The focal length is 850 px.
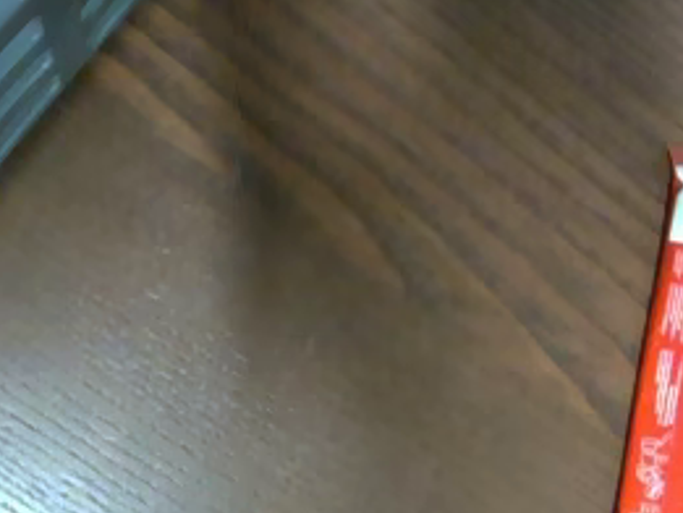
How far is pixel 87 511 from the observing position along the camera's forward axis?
236mm

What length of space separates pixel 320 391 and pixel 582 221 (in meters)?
0.097

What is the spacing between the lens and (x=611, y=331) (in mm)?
265

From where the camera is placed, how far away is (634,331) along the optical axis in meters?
0.267

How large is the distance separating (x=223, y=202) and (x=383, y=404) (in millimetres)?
76

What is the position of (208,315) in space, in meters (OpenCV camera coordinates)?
(-0.039, 0.017, 0.246)

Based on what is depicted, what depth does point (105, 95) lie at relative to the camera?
0.812 feet

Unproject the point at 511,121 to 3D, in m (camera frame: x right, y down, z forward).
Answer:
(0.052, -0.040, 0.267)

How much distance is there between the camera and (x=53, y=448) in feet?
0.774

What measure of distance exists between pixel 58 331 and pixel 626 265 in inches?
6.80

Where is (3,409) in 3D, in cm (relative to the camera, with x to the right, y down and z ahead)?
(-9.6, 4.3, 23.5)

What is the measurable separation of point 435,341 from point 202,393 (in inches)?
2.80

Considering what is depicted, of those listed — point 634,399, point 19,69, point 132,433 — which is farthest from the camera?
point 634,399

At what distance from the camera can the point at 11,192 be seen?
0.241 metres

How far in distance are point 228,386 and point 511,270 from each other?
0.303 feet

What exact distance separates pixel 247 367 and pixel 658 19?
16.9 cm

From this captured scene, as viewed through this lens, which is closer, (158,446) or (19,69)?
(19,69)

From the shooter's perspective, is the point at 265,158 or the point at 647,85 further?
the point at 647,85

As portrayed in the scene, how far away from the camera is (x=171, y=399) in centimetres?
24.2

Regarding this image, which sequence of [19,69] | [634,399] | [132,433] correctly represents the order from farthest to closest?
1. [634,399]
2. [132,433]
3. [19,69]

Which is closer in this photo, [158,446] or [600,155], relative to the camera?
[158,446]

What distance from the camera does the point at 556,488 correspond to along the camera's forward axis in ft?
0.846

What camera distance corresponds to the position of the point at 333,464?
248 mm
